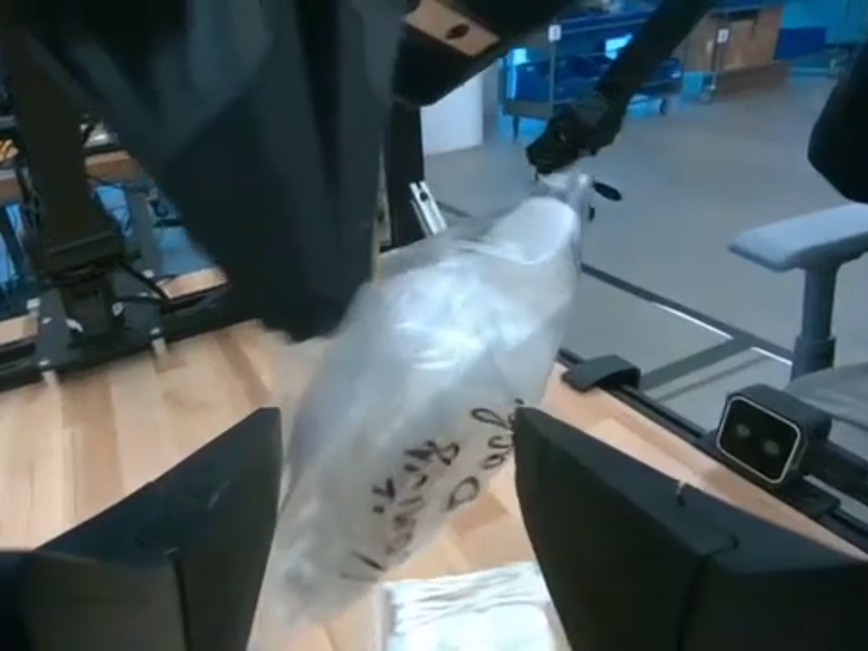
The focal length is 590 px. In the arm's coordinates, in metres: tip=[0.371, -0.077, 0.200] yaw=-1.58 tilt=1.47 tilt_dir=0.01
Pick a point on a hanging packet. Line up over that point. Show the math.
Hanging packet: at (440, 378)
Spot straight below the gripper: (407, 432)
Gap right in the picture: about 0.006 m
Gap up in the picture: about -0.010 m, ignoring height (the point only appears above the landing spot because of the viewpoint)
Picture right, in the arm's axes = (cos(yaw), sin(yaw)) = (cos(-1.58), sin(-1.58)) = (-0.009, -1.000)
Picture up, in the arm's axes = (-sin(yaw), cos(yaw)) = (1.000, -0.009)
Move = gap right * picture right + gap up * picture up = 0.006 * (-0.009, -1.000) + (-0.010) * (1.000, -0.009) = (-0.010, -0.006) m
Goal = tip + move = (0.371, -0.077) + (-0.010, -0.006) = (0.361, -0.083) m
Distance to move = sqrt((-0.010)^2 + (-0.006)^2) = 0.012 m
Lined up already (within 0.02 m)? 0.012 < 0.02, so yes
